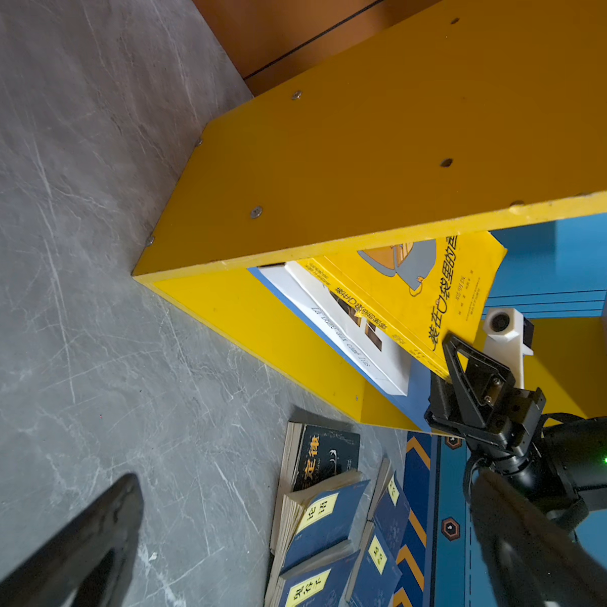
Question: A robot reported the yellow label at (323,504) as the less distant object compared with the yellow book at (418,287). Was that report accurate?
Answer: no

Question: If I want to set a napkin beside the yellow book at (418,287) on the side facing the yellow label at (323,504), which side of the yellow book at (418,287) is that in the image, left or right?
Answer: left

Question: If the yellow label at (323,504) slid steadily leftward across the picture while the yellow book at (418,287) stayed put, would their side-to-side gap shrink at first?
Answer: no

